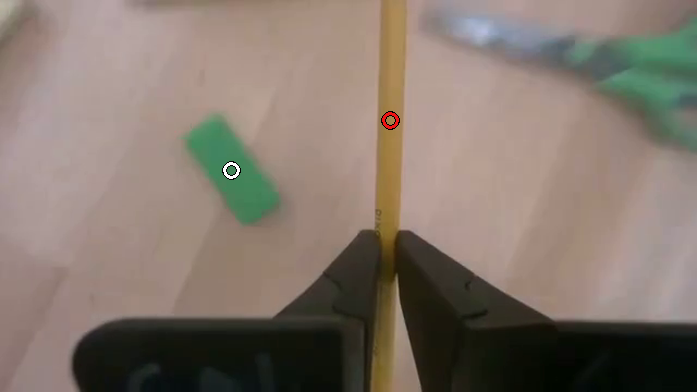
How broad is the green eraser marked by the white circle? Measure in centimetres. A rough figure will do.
~2 centimeters
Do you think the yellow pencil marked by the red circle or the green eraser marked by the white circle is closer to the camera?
The yellow pencil
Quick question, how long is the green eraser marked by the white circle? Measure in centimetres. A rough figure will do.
~5 centimeters
